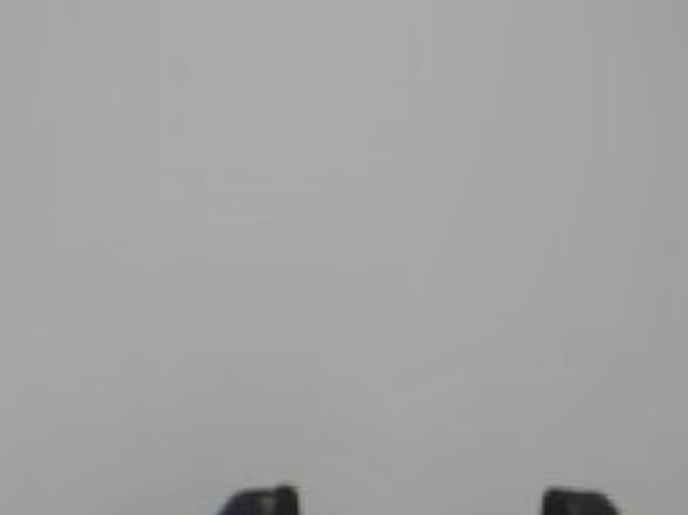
depth of the point at (548, 431) Answer: 44.6 cm or so.
Find the distance between the point at (57, 248) and the camera. Answer: Approximately 48.6 cm.
Between the point at (33, 439) and the point at (200, 128), which is at greater depth? Answer: The point at (200, 128).
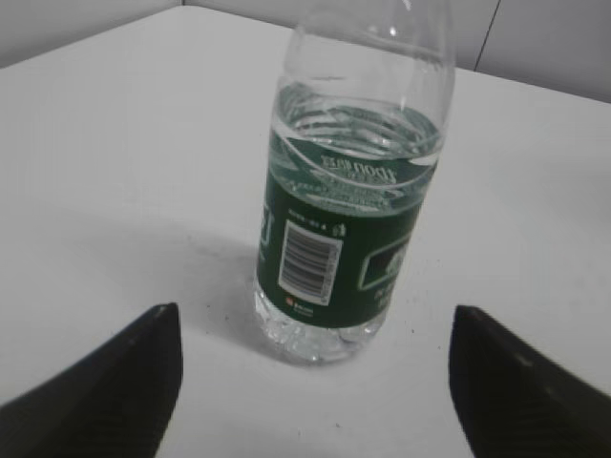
depth of the point at (39, 205) Answer: 25.6 cm or so.
Find the distance between the point at (145, 161) and the camera. Answer: Approximately 30.8 cm.
Between the point at (286, 368) and the point at (473, 364), which is at greater depth? Answer: The point at (286, 368).
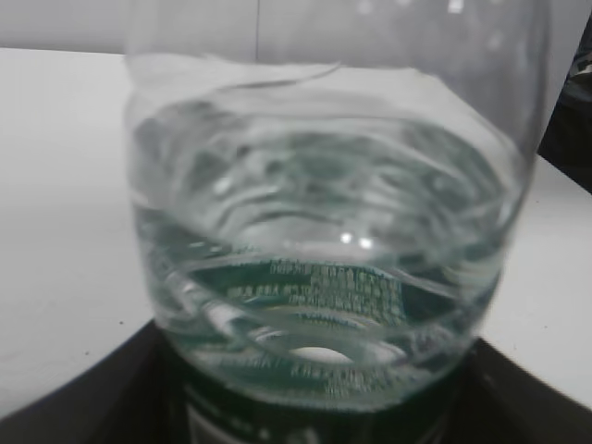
depth of the point at (166, 422) Answer: 9.3 cm or so.
Find the distance between the point at (51, 197) and the camera. Answer: Approximately 23.8 cm.
Between the point at (32, 73) and the point at (42, 311), which is at greater depth? Answer: The point at (32, 73).
